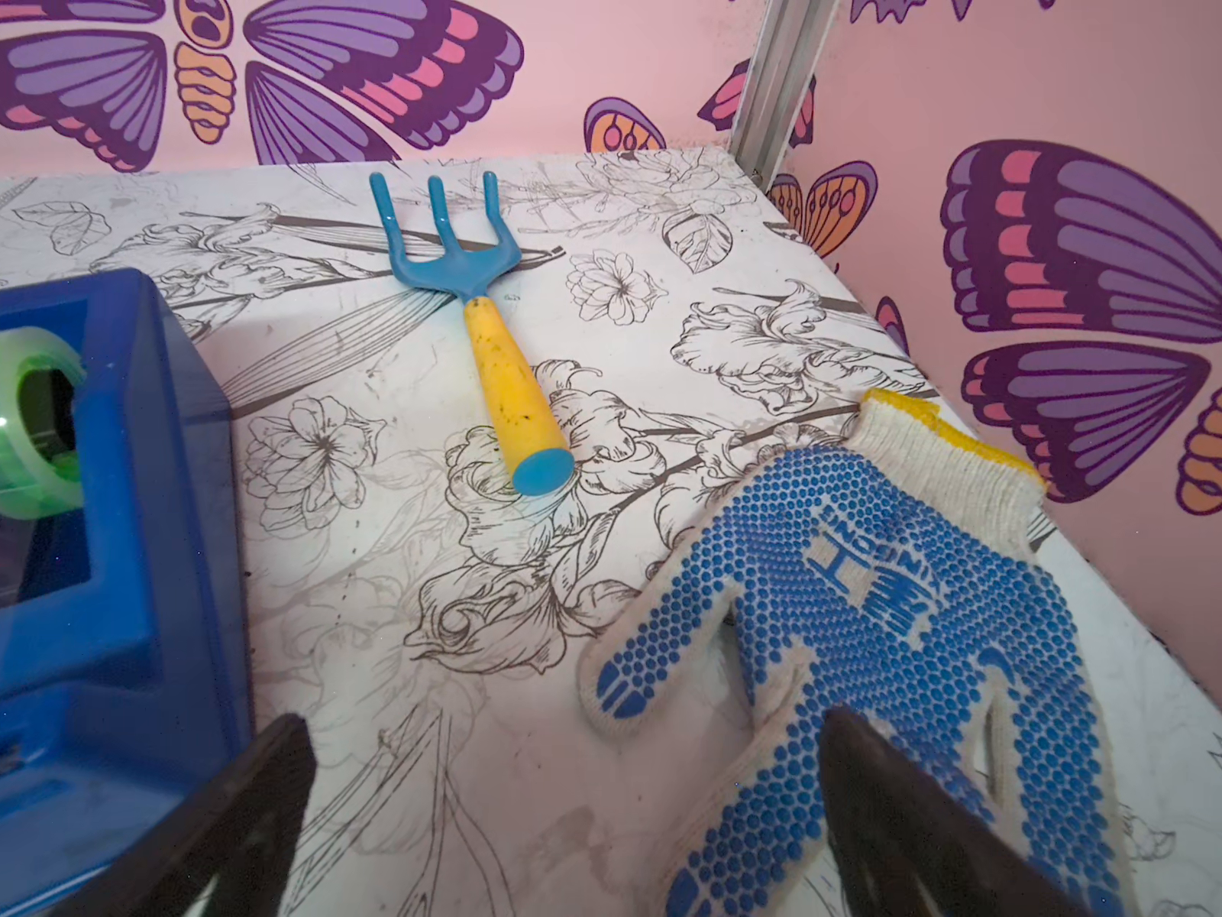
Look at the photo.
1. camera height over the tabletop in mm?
~172 mm
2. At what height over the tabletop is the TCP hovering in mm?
~67 mm
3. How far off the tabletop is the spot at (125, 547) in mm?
~54 mm
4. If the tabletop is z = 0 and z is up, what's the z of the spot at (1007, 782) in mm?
~0 mm
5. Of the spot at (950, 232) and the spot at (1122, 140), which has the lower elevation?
The spot at (950, 232)
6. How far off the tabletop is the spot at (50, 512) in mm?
~50 mm
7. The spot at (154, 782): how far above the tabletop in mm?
~38 mm
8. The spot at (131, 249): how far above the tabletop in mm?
~0 mm
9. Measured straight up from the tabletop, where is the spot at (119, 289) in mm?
~66 mm
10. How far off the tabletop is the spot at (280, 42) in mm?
~55 mm
